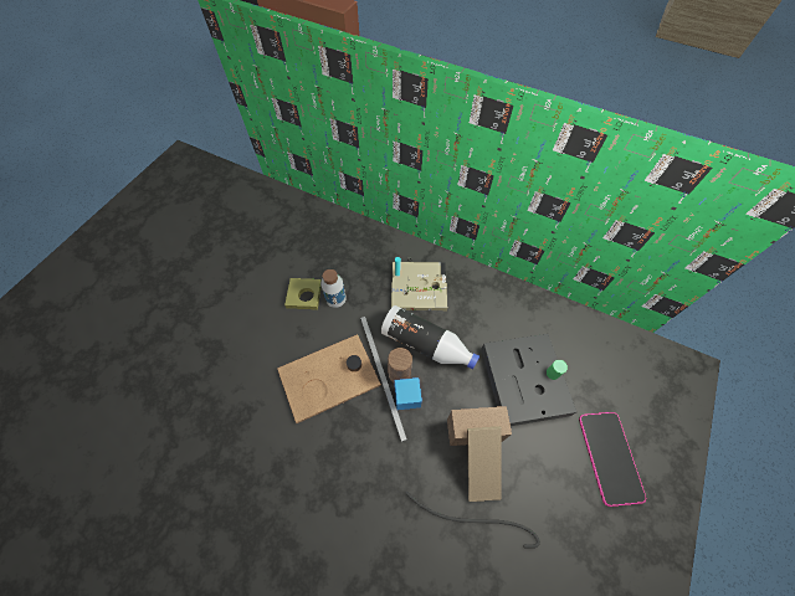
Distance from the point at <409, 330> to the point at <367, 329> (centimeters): 10.7
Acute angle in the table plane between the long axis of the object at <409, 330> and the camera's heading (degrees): 62
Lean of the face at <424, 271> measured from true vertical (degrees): 90
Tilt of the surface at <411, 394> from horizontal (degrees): 0
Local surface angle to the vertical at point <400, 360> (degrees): 90
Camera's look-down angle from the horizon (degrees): 61
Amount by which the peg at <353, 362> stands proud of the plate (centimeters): 1.7
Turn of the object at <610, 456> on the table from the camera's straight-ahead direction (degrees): 5
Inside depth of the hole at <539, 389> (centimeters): 1.8
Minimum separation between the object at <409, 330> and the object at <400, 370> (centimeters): 2.8
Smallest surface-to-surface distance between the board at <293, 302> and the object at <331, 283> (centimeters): 1.4
